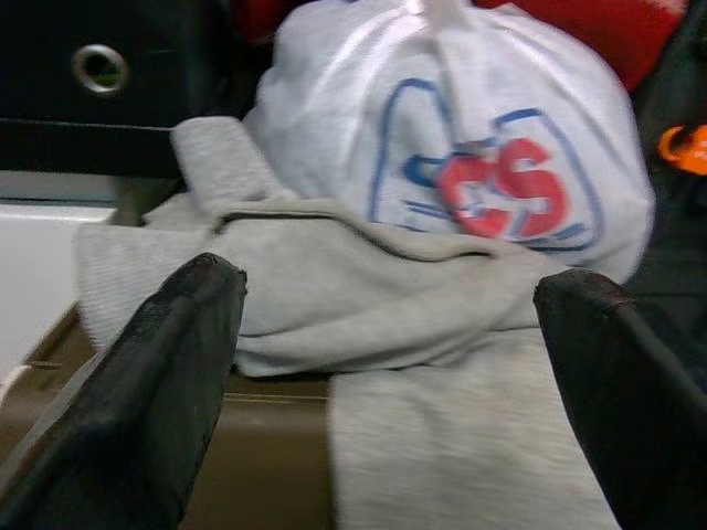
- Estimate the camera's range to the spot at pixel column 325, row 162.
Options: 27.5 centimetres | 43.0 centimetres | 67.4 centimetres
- 27.5 centimetres
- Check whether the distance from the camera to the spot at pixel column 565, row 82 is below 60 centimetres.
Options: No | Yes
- Yes
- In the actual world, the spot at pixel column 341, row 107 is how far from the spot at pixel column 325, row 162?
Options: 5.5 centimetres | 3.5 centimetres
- 3.5 centimetres
